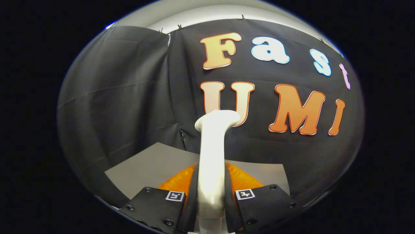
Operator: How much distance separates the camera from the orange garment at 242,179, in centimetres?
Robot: 9.2
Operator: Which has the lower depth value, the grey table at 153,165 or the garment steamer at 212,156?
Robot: garment steamer
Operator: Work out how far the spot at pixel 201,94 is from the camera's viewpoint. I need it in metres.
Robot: 0.742
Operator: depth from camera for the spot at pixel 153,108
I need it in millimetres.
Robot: 683
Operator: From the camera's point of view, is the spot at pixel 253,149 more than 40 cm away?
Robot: Yes
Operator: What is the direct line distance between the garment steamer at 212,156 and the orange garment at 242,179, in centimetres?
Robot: 4.7
